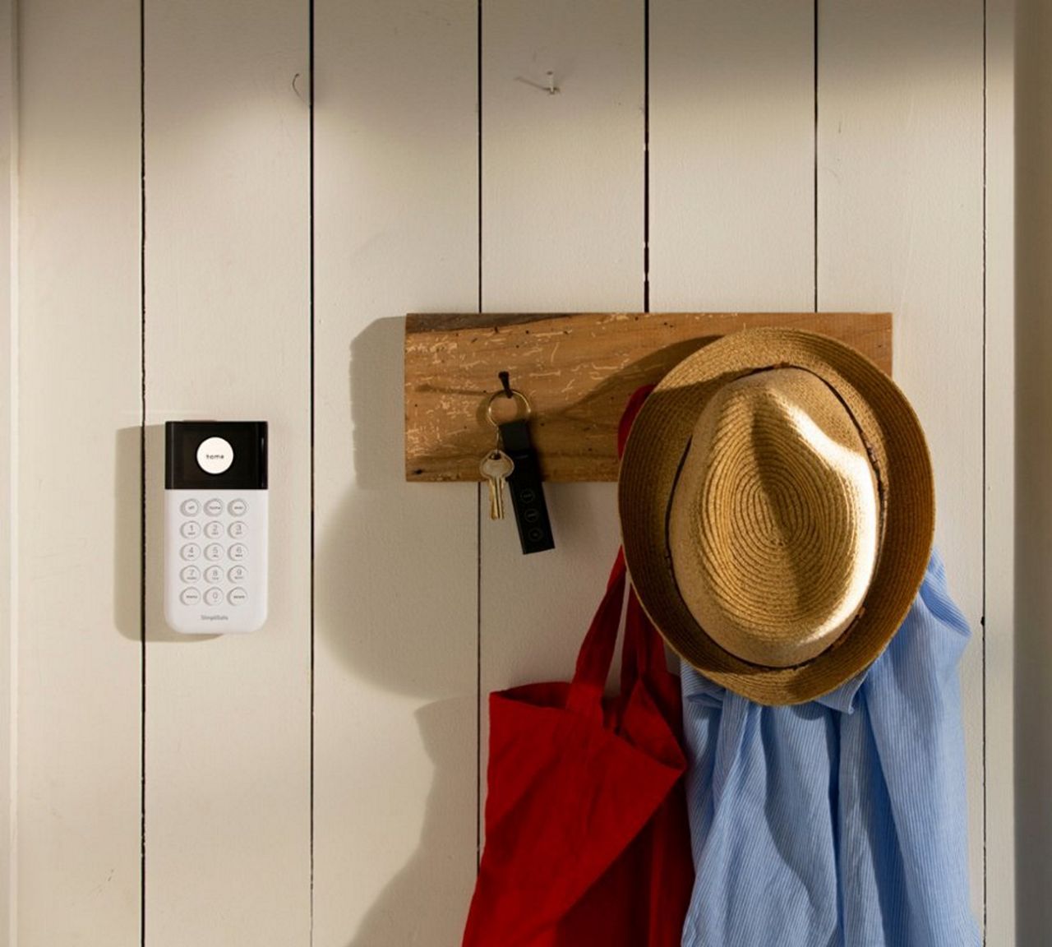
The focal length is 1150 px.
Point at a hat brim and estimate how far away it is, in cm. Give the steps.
Pixel: (892, 480)
Endpoints: (756, 329), (804, 701)
Apparent size = sqrt((804 - 756)^2 + (701 - 329)^2) = 375 px
Actual size ≈ 28.1 cm
Distance = focal length * actual size / apparent size = 1150 * 28.1 / 375 = 86.2 cm
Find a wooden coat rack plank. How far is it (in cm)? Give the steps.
Pixel: (569, 376)
Endpoints: (405, 409), (889, 316)
Apparent size = sqrt((889 - 405)^2 + (409 - 316)^2) = 493 px
Actual size ≈ 39.4 cm
Distance = focal length * actual size / apparent size = 1150 * 39.4 / 493 = 91.9 cm
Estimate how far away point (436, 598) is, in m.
0.95
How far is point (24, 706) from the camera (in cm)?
95.1
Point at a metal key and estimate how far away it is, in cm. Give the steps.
Pixel: (496, 479)
Endpoints: (496, 448), (496, 519)
Apparent size = 519 - 448 = 71 px
Actual size ≈ 5.6 cm
Distance = focal length * actual size / apparent size = 1150 * 5.6 / 71 = 90.7 cm
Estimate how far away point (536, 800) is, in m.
0.90
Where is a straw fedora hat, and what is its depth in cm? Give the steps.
Pixel: (776, 511)
Endpoints: (769, 329), (782, 701)
Apparent size = sqrt((782 - 769)^2 + (701 - 329)^2) = 372 px
Actual size ≈ 26.5 cm
Distance = focal length * actual size / apparent size = 1150 * 26.5 / 372 = 81.9 cm
